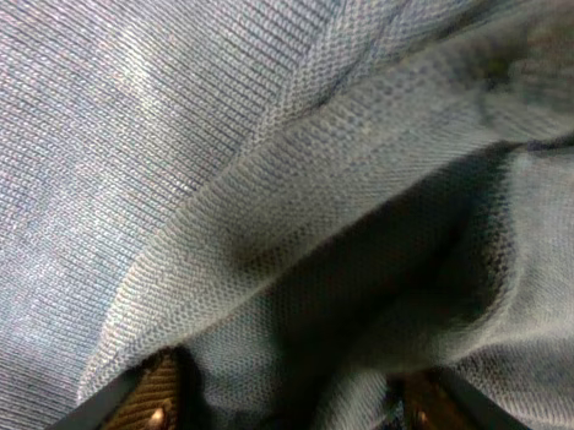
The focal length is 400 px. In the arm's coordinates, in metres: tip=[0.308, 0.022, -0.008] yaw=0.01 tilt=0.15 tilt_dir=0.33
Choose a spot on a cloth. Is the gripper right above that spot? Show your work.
Cloth: at (339, 191)
Spot straight below the gripper: (288, 362)
Offset right in the picture ~ 0.010 m
Offset up in the picture ~ 0.043 m
Picture right, in the arm's axes = (cos(yaw), sin(yaw)) = (cos(0.01), sin(0.01)) = (1.000, 0.010)
Picture up, in the arm's axes = (-sin(yaw), cos(yaw)) = (-0.010, 1.000)
Move = offset right * picture right + offset up * picture up = 0.010 * (1.000, 0.010) + 0.043 * (-0.010, 1.000) = (0.010, 0.043) m
Goal = tip + move = (0.308, 0.022) + (0.010, 0.043) = (0.318, 0.065) m
Distance to move = sqrt(0.010**2 + 0.043**2) = 0.044 m
Lined up (within 0.02 m)? 0.044 >= 0.02, so no
